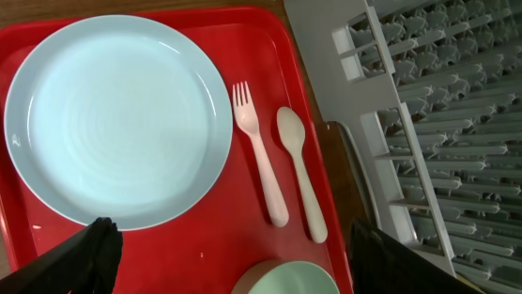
Is the white plastic fork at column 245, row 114 within 30 millimeters of the gripper's line of approach? Format: JSON
Answer: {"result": false}
What's the remaining forward stroke to the pale blue plate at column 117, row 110 (mm)? Format: JSON
Answer: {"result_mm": 181}
In the image, to point at the textured red tray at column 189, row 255, up or down for the end effector? Format: JSON
Answer: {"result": "down"}
